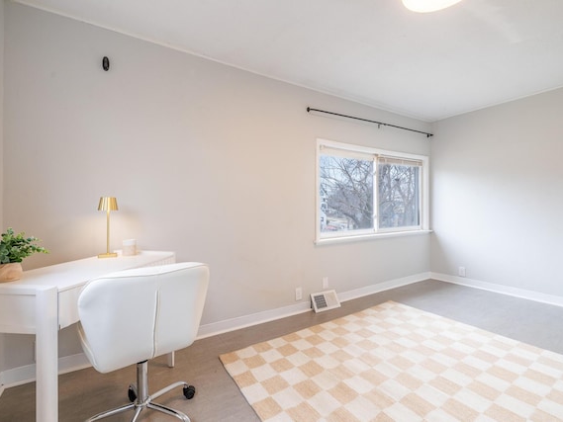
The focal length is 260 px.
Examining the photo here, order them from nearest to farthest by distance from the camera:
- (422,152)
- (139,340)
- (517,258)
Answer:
(139,340) < (517,258) < (422,152)

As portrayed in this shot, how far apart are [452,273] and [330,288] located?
224 centimetres

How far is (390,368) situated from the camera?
1.88 metres

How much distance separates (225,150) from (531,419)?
2.77 m

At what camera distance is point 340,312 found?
9.47 feet

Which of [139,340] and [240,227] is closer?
[139,340]

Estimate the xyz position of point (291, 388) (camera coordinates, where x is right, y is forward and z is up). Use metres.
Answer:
(0.06, 1.67, -1.15)

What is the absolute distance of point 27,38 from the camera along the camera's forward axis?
5.73 feet

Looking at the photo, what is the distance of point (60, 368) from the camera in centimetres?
181

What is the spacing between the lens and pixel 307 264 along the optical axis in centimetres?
297

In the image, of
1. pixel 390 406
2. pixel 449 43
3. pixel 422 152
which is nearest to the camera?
pixel 390 406

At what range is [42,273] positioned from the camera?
1.38m

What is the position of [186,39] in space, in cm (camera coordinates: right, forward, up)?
(-79, 213, 142)

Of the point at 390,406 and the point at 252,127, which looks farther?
the point at 252,127

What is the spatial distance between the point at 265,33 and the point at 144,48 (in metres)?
1.00

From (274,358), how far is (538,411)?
161 cm

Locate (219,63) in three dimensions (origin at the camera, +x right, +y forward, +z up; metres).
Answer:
(-0.59, 2.44, 1.39)

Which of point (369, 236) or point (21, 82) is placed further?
point (369, 236)

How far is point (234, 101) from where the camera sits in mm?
2509

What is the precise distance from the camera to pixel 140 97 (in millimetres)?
2101

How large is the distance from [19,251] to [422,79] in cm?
364

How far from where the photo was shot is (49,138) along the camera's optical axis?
1.82 meters

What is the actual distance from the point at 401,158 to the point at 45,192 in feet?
13.6
